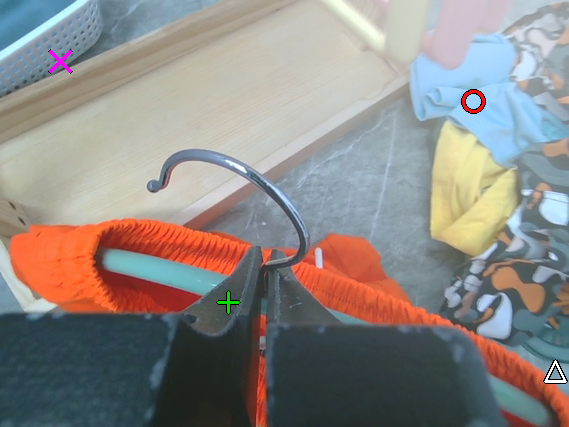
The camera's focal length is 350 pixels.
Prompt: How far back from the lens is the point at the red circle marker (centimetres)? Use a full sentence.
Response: Relative to the camera, the point at the red circle marker sits at a depth of 41.0 cm.

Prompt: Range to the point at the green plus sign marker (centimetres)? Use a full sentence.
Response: The distance between the lens and the point at the green plus sign marker is 8.7 cm.

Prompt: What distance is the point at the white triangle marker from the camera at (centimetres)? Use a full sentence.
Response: The estimated depth of the point at the white triangle marker from the camera is 44.1 cm.

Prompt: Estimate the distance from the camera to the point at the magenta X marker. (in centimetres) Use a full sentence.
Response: Judging by eye, the point at the magenta X marker is 43.0 cm from the camera.

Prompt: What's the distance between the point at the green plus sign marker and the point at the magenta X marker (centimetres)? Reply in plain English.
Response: Straight-line distance, the point at the green plus sign marker to the point at the magenta X marker: 48.3 cm.

